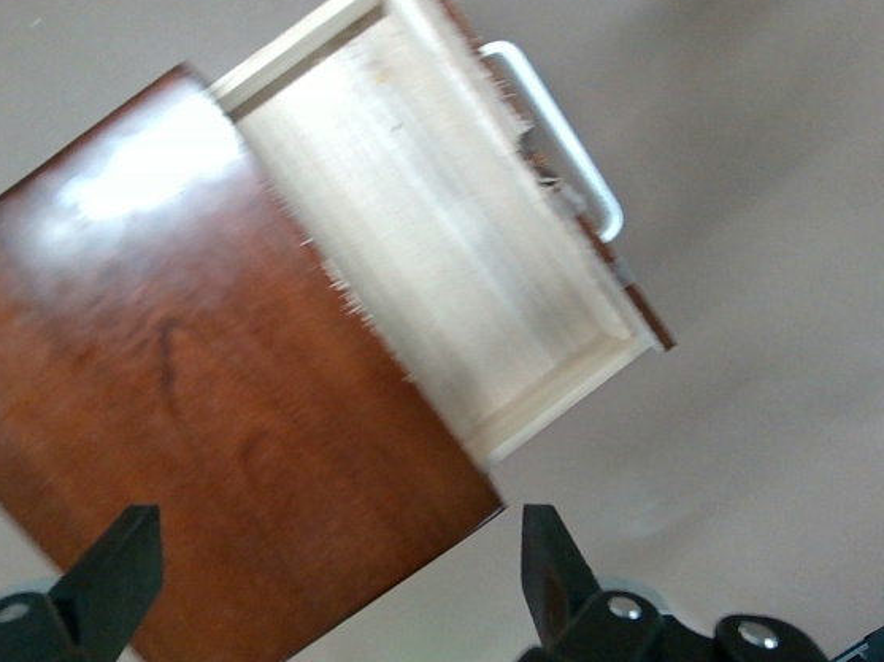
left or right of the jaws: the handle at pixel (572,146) Right
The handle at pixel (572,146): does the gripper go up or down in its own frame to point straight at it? Up
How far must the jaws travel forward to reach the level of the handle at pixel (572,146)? 0.276 m
